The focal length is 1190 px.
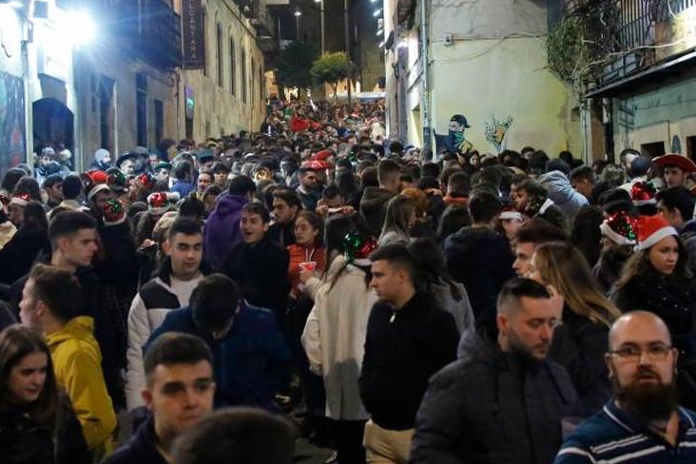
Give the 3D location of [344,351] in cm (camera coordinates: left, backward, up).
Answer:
(2, -672, -67)

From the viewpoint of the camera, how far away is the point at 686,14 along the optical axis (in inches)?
582

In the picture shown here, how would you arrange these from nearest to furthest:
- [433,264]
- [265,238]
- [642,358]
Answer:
[642,358] < [433,264] < [265,238]

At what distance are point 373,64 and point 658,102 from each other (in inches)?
2389

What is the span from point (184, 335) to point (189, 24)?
115 feet

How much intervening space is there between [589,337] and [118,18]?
22929 millimetres

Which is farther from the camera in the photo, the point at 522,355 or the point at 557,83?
the point at 557,83

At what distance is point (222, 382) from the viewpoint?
18.0 feet

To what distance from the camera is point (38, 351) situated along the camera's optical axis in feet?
13.7

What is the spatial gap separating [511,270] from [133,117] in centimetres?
2308

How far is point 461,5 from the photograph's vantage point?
82.5 feet

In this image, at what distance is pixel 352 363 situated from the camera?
6695 millimetres

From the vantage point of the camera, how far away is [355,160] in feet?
61.0

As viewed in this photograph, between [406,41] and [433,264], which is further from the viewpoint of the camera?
[406,41]

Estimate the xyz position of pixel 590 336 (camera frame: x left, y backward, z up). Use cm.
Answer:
(-96, -480, -41)

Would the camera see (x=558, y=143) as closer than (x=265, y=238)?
No

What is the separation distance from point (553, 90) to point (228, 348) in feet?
67.7

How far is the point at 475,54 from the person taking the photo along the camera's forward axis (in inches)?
994

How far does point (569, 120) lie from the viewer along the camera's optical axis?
81.9 ft

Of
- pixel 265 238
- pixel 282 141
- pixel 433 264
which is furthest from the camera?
pixel 282 141

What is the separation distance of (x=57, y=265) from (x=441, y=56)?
19.7 metres

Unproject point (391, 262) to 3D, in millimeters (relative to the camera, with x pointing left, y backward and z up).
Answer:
(-206, -5722, -147)

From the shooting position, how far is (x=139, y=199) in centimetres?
1421
